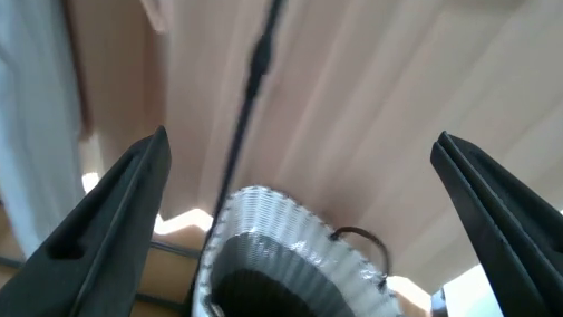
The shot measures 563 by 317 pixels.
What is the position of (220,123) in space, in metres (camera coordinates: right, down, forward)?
(-0.150, -0.086, 0.898)

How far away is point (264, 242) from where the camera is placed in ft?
3.030

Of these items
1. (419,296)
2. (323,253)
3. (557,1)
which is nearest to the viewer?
(557,1)

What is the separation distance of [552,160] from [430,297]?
695mm

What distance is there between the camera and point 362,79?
29.76 inches

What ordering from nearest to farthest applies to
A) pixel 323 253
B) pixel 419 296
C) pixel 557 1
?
pixel 557 1 → pixel 323 253 → pixel 419 296

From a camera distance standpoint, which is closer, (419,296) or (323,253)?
(323,253)

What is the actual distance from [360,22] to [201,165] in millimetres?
589

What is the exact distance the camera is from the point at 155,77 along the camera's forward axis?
32.38 inches

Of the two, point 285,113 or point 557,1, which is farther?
point 285,113

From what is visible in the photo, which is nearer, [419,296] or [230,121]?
[230,121]

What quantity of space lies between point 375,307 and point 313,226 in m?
0.205

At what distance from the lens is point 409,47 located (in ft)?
2.264

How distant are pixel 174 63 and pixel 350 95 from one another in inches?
15.25

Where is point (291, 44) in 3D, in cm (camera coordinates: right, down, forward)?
(2.0, -22.5, 71.7)

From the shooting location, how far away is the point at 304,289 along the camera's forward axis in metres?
0.923

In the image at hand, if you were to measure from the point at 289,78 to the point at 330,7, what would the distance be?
0.175 metres

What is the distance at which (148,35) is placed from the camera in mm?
741

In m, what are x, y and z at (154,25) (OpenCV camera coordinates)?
(-0.250, -0.263, 0.713)

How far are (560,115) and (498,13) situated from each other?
0.247m

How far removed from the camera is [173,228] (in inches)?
44.60

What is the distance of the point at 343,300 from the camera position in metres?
0.827

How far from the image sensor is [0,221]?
3.310 ft
